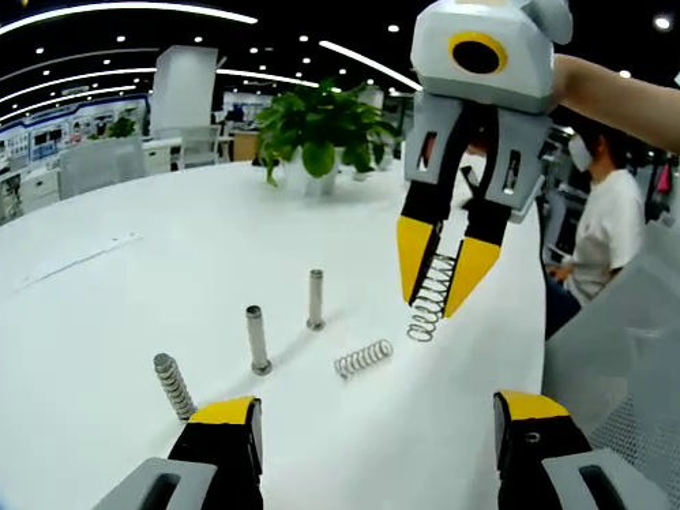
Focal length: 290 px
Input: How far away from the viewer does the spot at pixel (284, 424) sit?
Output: Roughly 0.174 m.
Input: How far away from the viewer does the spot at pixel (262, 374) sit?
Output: Roughly 0.214 m.
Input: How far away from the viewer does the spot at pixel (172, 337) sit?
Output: Roughly 0.234 m.
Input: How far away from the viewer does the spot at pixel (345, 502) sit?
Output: Roughly 0.124 m.
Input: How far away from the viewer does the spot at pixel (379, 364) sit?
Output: Roughly 0.236 m.
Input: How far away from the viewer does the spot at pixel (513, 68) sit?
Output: Roughly 0.098 m.
